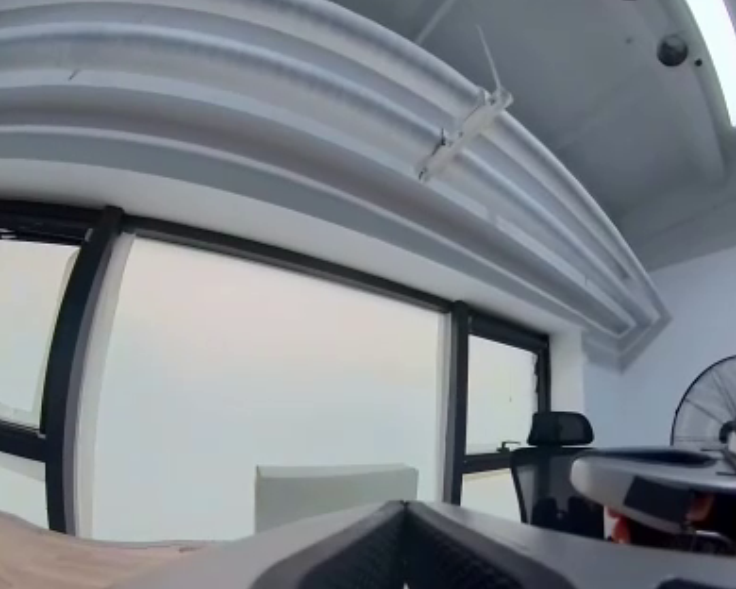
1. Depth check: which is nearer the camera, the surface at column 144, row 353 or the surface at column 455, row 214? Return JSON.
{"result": "surface at column 144, row 353"}
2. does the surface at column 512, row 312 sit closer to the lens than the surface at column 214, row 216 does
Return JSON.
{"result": false}
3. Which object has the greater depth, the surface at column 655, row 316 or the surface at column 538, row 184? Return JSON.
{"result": "surface at column 655, row 316"}
